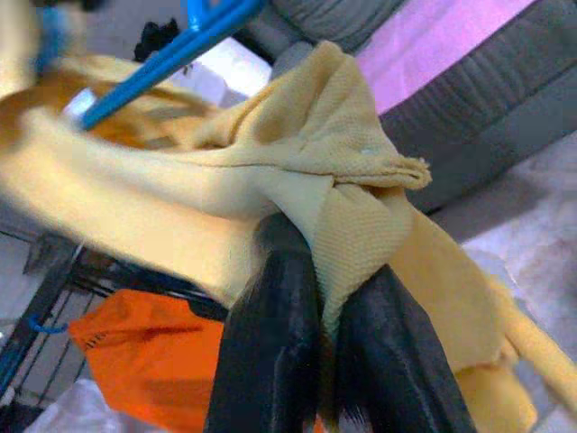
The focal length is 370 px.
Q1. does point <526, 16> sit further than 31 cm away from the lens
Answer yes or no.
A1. yes

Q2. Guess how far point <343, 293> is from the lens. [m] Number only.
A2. 0.062

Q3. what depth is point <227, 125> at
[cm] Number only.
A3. 12.6

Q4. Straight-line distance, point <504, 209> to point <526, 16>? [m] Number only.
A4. 0.437

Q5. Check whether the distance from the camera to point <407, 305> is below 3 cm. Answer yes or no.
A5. no

